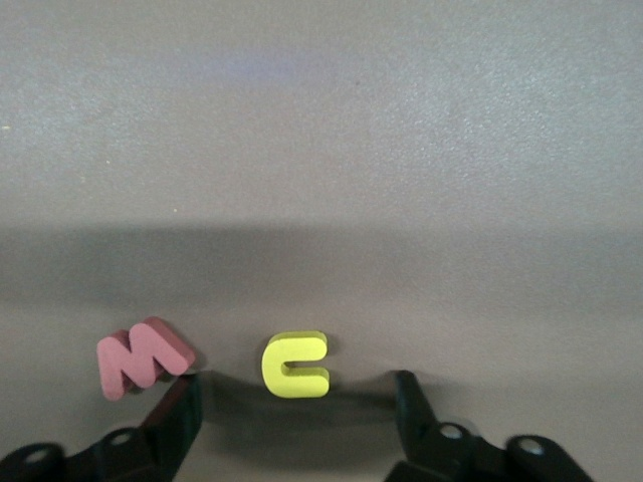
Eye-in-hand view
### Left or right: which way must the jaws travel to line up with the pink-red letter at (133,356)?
left

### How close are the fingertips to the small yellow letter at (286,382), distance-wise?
~2.4 centimetres

